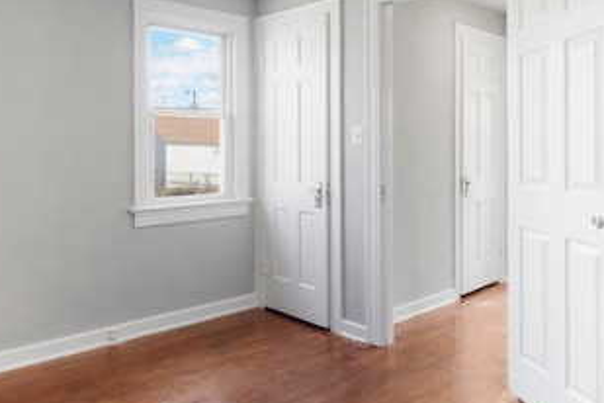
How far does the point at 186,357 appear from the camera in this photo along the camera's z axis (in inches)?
134

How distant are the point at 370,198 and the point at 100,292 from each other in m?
1.82

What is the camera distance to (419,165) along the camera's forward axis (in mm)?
4462

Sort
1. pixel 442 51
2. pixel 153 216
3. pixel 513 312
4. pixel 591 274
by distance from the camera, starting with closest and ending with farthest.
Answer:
pixel 591 274, pixel 513 312, pixel 153 216, pixel 442 51

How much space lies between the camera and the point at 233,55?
13.6 ft

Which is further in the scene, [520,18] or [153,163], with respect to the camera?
[153,163]

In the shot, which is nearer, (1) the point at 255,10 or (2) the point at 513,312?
(2) the point at 513,312

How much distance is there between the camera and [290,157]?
4.10 meters

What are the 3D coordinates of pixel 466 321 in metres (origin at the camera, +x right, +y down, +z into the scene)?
(1.15, 0.85, 4.37)

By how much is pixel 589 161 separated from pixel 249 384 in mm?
1945

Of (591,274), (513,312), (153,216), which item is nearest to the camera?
(591,274)

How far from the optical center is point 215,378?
3129mm

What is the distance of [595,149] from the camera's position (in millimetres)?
2390

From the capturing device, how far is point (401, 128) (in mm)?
4288

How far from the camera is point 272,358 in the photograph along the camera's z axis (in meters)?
3.45

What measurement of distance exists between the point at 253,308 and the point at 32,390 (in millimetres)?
1888

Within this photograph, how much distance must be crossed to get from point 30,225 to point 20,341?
668 millimetres

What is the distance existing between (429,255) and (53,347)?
2.85 m

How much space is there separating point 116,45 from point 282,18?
1.28 metres

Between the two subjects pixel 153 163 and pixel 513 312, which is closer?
pixel 513 312

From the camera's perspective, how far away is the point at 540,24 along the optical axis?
2.67 meters

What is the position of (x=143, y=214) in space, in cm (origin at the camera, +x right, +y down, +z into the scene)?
(-108, 8, 366)

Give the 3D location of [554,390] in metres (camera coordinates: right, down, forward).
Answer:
(1.08, 0.81, 2.74)
